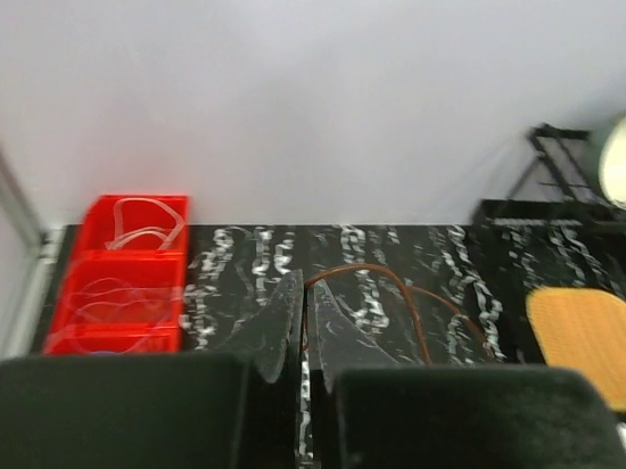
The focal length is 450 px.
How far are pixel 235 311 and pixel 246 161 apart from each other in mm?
238

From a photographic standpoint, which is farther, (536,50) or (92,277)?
(92,277)

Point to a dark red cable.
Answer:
(404, 287)

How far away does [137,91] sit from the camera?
0.57m

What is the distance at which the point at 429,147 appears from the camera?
716mm

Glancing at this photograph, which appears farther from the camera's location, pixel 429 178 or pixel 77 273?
pixel 429 178

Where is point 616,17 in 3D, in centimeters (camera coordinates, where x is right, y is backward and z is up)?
(39.8, -57.0, 28.4)

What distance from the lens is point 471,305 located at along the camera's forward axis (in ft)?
2.53

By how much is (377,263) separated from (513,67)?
1.250ft

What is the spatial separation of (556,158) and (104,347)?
0.75m

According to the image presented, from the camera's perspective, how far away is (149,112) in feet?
1.98

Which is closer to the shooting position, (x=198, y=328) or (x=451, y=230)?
(x=198, y=328)

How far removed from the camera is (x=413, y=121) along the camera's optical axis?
0.67m

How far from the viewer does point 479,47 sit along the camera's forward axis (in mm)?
581

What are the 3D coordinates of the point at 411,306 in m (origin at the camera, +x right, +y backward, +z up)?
(0.166, -0.751, -0.122)

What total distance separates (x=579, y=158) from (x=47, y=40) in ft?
2.47

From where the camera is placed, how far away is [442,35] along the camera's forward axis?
1.847ft

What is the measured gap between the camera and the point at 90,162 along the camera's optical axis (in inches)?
26.03
